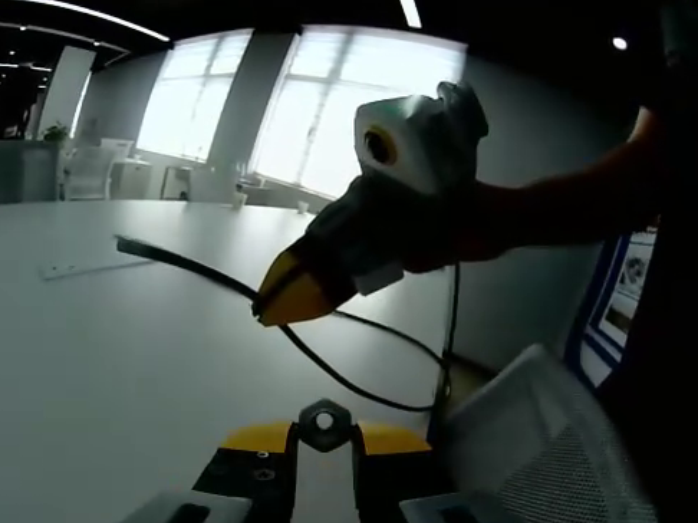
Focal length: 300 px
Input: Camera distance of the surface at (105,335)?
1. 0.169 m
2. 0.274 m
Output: 2
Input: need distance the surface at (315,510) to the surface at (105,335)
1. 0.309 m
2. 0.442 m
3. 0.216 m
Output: 1
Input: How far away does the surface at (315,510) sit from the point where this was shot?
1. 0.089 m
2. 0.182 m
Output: 2
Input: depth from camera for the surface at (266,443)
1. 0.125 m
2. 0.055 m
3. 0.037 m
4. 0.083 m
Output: 4
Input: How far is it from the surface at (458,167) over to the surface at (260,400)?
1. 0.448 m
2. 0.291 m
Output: 2
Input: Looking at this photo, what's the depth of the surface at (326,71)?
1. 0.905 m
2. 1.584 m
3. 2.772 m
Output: 3
